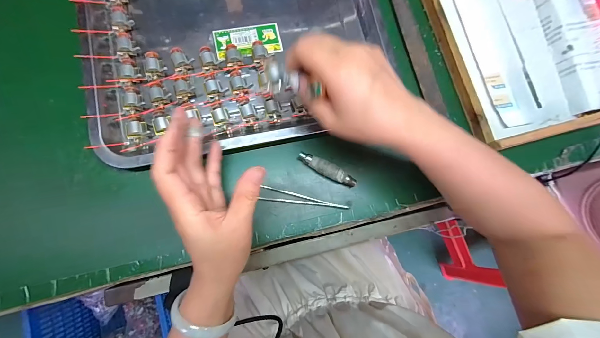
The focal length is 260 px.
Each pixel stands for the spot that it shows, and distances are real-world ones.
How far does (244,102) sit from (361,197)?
17.5 centimetres

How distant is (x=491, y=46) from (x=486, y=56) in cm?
1.3

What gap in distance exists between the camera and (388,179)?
0.31 m

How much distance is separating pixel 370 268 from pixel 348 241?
0.12 meters

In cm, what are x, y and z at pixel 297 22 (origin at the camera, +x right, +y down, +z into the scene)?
(-0.3, -18.9, 33.1)

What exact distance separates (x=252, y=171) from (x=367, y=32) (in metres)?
0.25

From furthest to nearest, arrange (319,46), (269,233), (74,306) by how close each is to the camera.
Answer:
(74,306)
(269,233)
(319,46)

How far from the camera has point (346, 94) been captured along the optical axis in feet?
0.64

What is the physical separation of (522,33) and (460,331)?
3.672 ft

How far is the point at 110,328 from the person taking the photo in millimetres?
907

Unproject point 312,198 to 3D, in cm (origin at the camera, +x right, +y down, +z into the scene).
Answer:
(1.4, 3.3, 29.4)

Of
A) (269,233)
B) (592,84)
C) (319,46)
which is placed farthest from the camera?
(592,84)

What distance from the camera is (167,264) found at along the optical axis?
269mm

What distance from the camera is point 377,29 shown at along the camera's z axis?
0.33m

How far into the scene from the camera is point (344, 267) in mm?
433

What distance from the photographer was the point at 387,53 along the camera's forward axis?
317 mm

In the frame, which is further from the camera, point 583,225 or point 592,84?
point 583,225

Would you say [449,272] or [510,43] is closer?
[510,43]

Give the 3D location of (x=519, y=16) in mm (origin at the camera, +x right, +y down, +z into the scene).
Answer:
(325, -226, 381)

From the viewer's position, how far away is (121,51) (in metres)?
0.29

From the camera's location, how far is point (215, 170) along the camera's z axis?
252 millimetres

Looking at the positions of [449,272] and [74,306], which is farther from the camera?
[449,272]

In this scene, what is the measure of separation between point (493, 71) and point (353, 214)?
0.902ft
